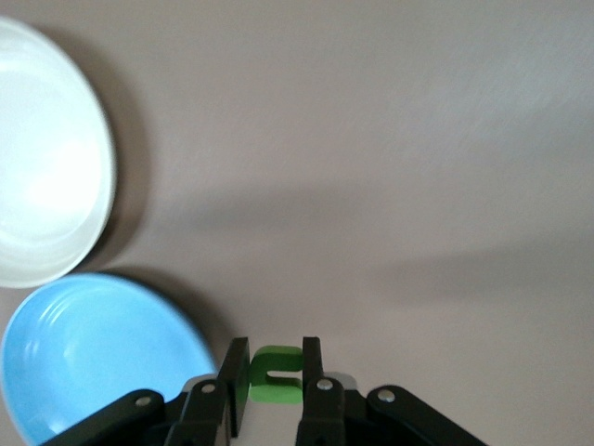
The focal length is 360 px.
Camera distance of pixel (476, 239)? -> The range from the camera to pixel (476, 239) is 0.243 m.
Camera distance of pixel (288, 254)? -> The range from the camera to pixel (288, 254) is 0.268 m.
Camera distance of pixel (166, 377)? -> The range from the camera to pixel (166, 377) is 0.302 m.
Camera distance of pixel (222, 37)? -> The range from the camera to pixel (222, 37) is 0.249 m.
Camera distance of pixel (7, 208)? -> The range from the camera to pixel (7, 208) is 0.305 m.
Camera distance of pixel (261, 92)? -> The range from the camera to pixel (261, 92) is 0.251 m.
